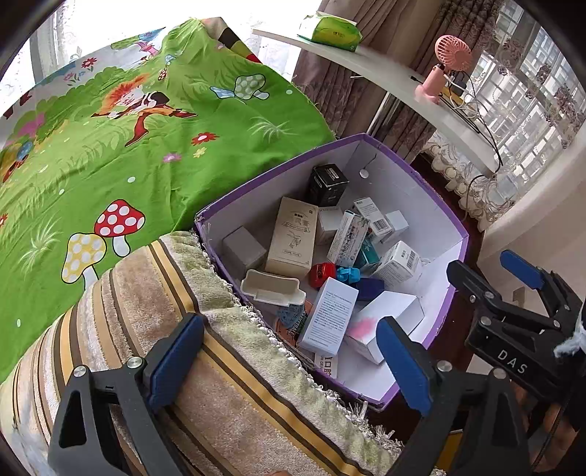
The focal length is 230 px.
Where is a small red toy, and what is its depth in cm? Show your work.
Location: (320, 271)
Edge pixels: (309, 281), (334, 265)
Apparent size = √((334 − 309)² + (281 − 265)²) = 30 px
True size ≈ 4.0 cm
Depth = focal length × true size ÷ apparent size = 230 × 4.0 ÷ 30 = 30.7 cm
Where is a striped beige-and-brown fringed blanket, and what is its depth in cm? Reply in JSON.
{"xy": [249, 412], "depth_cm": 8.2}
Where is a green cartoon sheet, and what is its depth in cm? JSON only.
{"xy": [151, 126], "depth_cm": 24.7}
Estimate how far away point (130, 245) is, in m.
0.172
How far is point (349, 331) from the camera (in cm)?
25.6
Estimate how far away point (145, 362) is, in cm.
6.6
